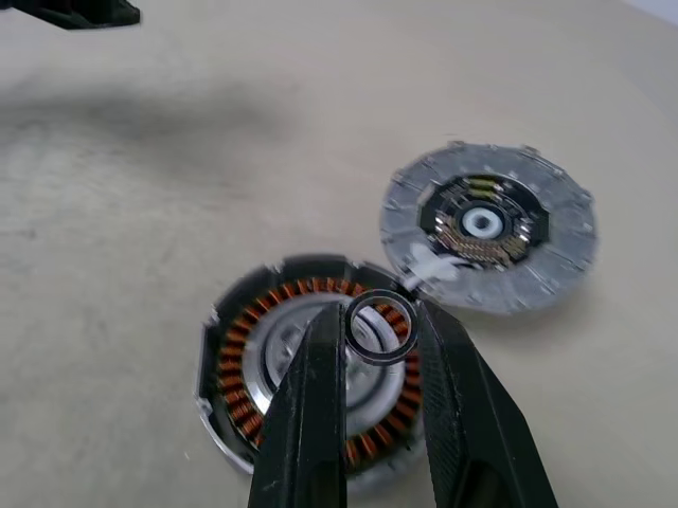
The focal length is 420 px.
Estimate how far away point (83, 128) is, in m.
0.264
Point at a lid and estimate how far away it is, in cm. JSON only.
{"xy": [488, 222], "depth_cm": 18.2}
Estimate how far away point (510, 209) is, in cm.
18.3
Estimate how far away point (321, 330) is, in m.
0.087
